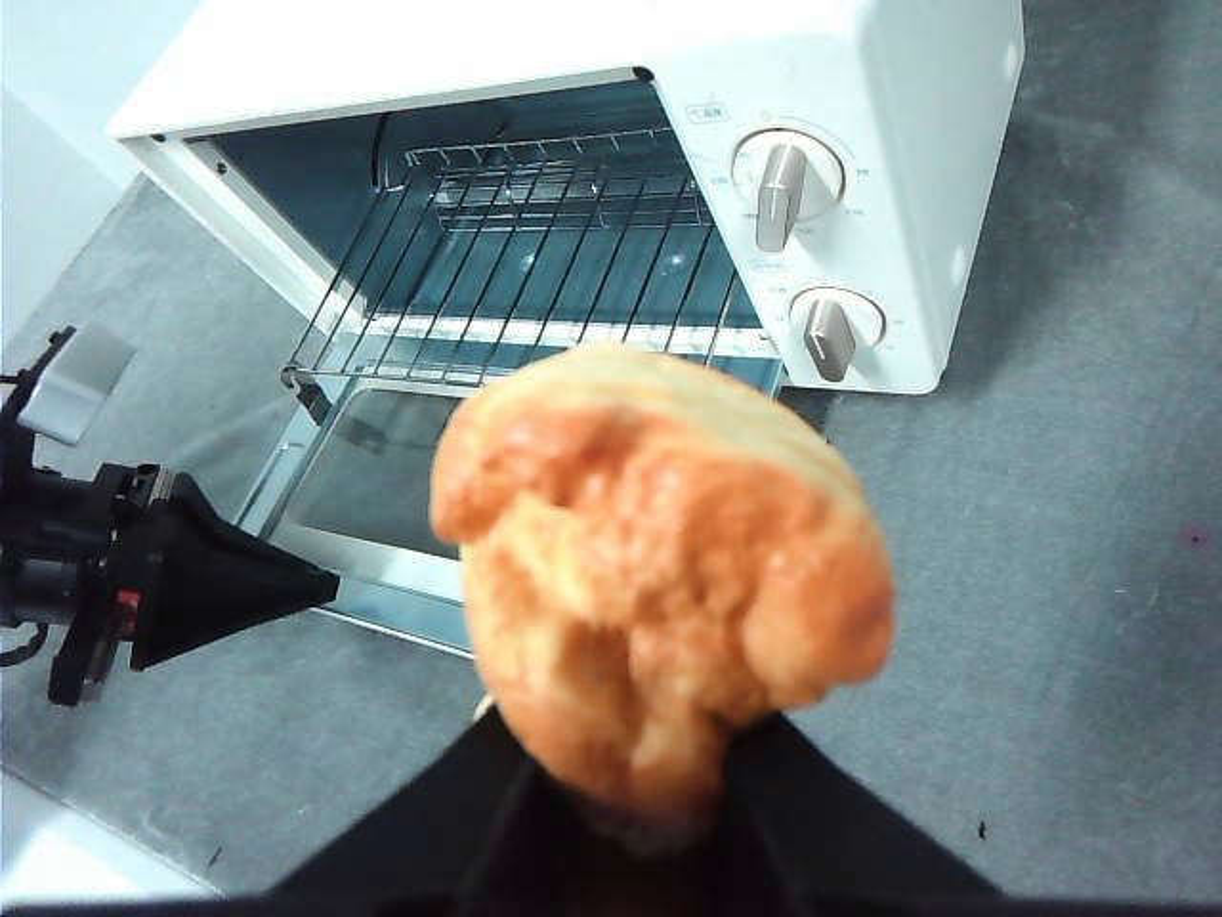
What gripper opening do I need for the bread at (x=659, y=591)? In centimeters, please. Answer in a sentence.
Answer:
The span of the bread at (x=659, y=591) from edge to edge is 4.5 centimeters.
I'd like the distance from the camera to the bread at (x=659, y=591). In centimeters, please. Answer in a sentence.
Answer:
Measured from the camera, the bread at (x=659, y=591) is 7.8 centimeters away.
